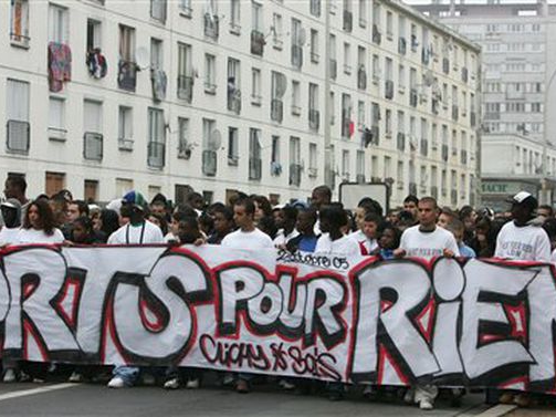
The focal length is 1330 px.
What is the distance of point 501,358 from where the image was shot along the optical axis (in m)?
11.7

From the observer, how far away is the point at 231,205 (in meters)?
13.9

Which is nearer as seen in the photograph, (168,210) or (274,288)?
(274,288)

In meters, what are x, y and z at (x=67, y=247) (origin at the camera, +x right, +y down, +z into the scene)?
(-2.09, 0.38, 13.16)

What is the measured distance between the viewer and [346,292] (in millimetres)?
12206

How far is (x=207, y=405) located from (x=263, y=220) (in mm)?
3623

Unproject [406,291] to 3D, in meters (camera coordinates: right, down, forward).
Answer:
(1.15, 0.75, 11.98)

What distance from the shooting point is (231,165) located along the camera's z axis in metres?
50.6

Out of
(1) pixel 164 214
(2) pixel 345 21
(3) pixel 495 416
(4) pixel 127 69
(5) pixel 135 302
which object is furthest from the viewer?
(2) pixel 345 21

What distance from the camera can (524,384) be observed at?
11.7 metres

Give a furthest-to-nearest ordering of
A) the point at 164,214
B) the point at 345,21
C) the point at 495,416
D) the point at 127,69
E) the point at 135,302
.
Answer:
1. the point at 345,21
2. the point at 127,69
3. the point at 164,214
4. the point at 135,302
5. the point at 495,416

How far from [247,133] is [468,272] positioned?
1587 inches

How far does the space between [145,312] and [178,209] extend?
68.4 inches

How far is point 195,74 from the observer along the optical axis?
155 feet

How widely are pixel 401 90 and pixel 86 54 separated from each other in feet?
104

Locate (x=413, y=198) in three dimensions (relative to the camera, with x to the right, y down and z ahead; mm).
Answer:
(1700, -124, 16671)

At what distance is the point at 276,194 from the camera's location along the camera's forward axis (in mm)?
54546

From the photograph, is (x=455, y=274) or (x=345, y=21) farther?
(x=345, y=21)

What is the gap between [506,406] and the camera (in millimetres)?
11677

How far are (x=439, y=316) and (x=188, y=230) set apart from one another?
8.61 ft

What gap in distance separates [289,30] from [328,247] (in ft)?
144

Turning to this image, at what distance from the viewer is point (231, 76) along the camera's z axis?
1990 inches

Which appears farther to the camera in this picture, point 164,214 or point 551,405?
point 164,214
